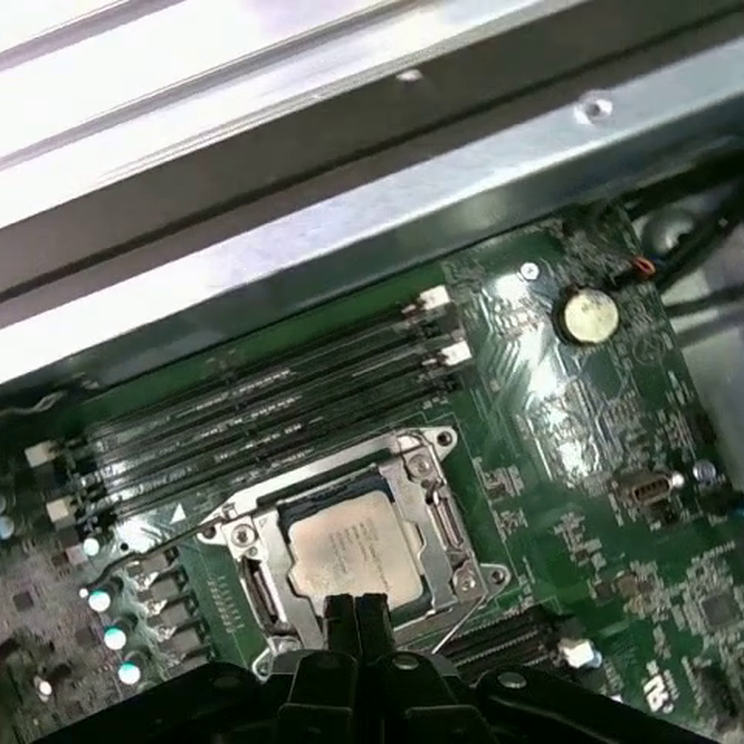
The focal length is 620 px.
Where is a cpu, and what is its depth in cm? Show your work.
Pixel: (352, 555)
Endpoints: (290, 552), (419, 547)
Apparent size = sqrt((419 - 290)^2 + (552 - 547)^2) = 129 px
True size: about 4.7 cm
Distance from the camera = focal length * true size / apparent size = 620 * 4.7 / 129 = 22.6 cm
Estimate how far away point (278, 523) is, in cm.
22.4
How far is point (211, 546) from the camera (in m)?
0.231
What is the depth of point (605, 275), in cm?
23.1
